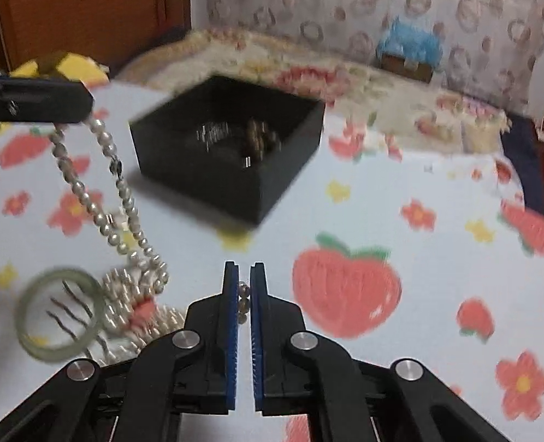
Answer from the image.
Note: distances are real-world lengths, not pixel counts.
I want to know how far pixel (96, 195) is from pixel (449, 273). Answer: 30.7 cm.
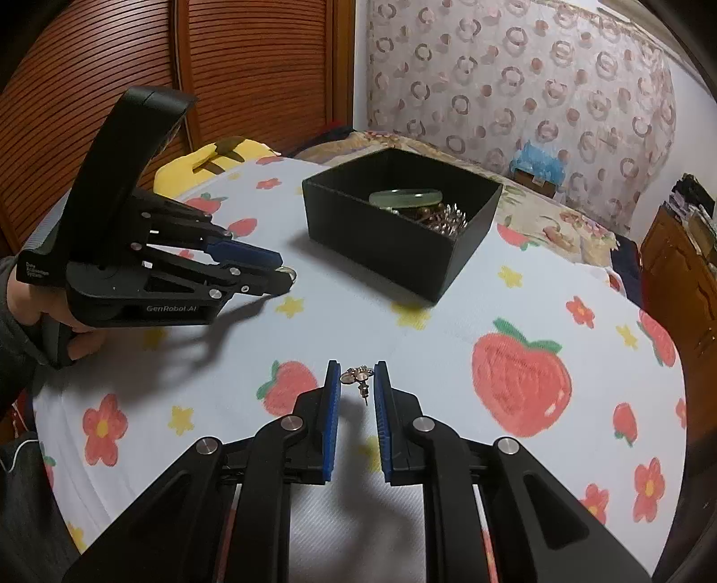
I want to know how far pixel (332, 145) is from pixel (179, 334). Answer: 112.5 cm.
